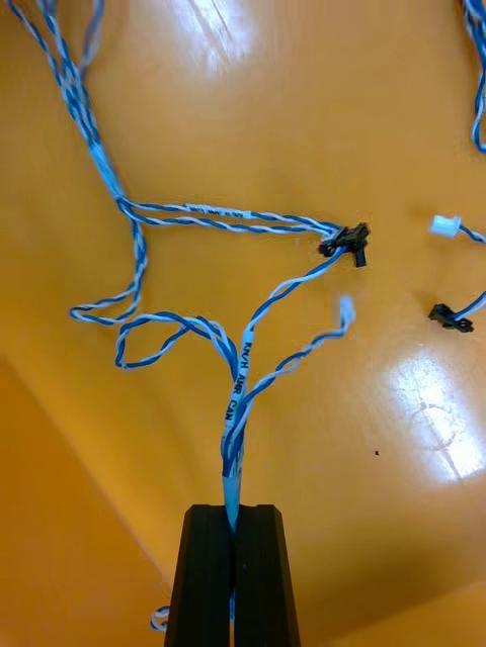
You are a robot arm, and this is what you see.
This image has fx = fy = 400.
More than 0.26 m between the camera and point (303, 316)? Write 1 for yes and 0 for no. 0
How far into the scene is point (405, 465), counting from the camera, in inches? About 6.2 in from the camera.
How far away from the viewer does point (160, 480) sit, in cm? It's roughly 16.8 cm from the lens.
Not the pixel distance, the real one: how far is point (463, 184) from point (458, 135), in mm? ~16 mm
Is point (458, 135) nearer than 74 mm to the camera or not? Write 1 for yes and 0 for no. 0
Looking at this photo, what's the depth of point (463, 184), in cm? Maybe 13.4 cm.
